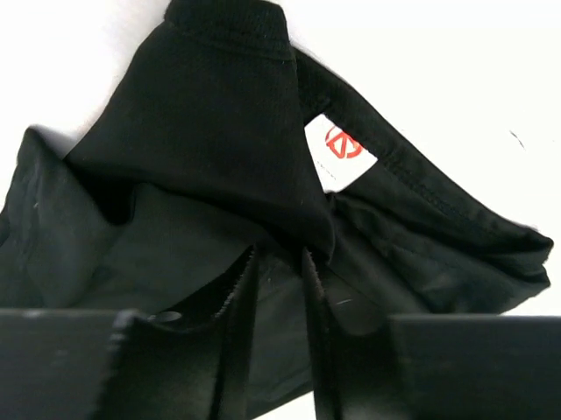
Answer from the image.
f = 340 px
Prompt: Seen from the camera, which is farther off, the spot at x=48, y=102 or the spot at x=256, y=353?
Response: the spot at x=256, y=353

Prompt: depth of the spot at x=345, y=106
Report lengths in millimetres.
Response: 132 mm

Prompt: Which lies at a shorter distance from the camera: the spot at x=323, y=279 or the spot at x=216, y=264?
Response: the spot at x=323, y=279

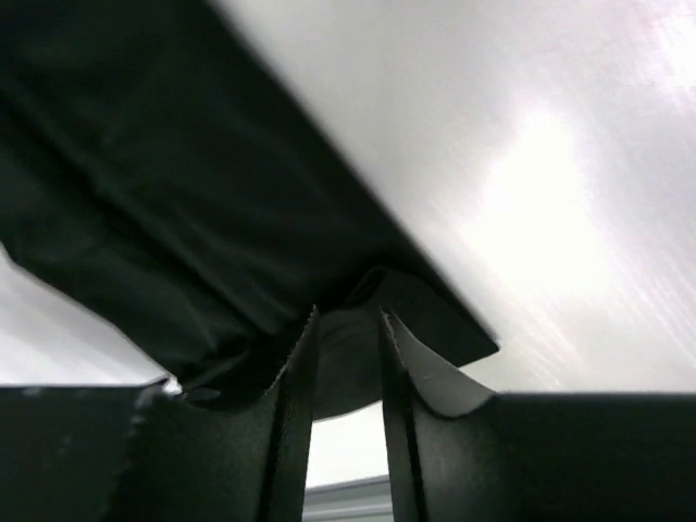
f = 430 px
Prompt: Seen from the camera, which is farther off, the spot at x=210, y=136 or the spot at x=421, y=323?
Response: the spot at x=421, y=323

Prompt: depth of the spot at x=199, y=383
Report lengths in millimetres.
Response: 290 mm

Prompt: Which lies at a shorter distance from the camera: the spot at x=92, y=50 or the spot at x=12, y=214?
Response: the spot at x=92, y=50

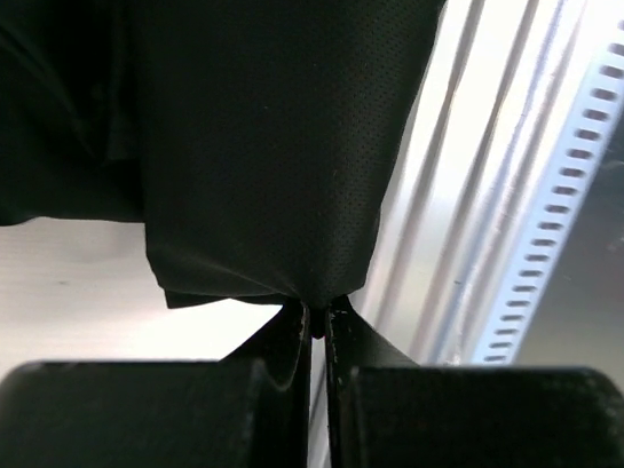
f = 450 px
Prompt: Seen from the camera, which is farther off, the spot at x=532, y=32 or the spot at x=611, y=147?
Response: the spot at x=611, y=147

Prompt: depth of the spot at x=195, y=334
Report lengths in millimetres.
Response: 216 mm

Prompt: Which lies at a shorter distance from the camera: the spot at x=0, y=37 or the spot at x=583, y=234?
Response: the spot at x=0, y=37

